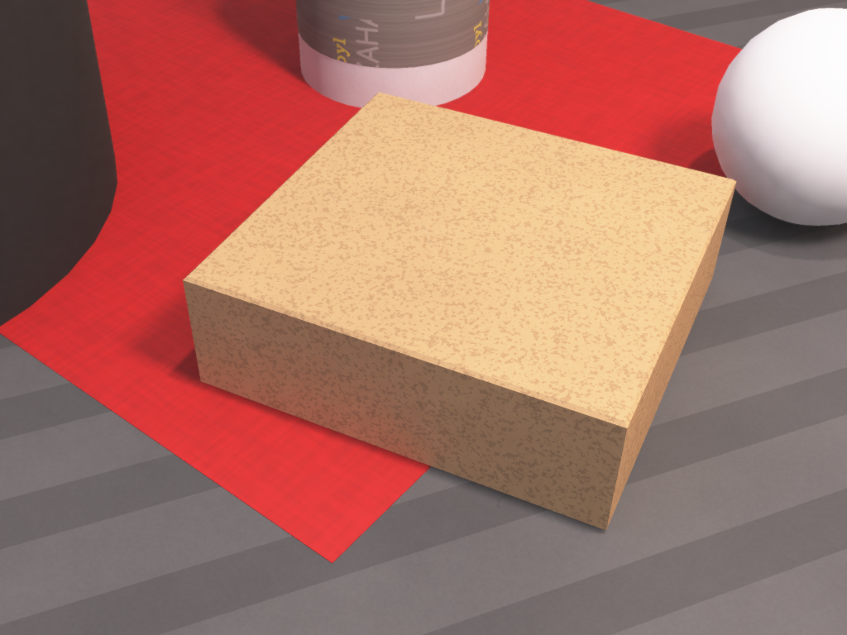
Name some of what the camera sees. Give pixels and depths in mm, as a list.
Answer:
- box (467, 298): 214 mm

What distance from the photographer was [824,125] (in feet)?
0.824

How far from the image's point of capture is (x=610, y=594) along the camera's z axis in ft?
0.648

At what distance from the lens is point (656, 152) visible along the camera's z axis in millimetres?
317

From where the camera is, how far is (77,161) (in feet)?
0.860

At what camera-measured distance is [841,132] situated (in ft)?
0.822

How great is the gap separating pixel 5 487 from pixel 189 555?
0.145ft

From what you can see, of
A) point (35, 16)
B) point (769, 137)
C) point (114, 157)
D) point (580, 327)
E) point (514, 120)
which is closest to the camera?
point (580, 327)

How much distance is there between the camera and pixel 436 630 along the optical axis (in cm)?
19.1

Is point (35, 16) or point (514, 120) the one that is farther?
point (514, 120)

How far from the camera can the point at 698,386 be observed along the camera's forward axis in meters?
0.241

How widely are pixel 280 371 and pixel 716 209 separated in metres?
0.106

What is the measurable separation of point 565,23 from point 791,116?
14.8 cm

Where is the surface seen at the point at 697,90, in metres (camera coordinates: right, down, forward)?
(0.092, -0.076, 0.347)

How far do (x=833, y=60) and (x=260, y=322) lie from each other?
0.497 ft

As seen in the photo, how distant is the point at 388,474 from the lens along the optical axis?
219 mm

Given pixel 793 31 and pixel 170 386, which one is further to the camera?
pixel 793 31

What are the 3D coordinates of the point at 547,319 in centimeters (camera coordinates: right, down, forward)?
(2.5, 0.0, 20.9)
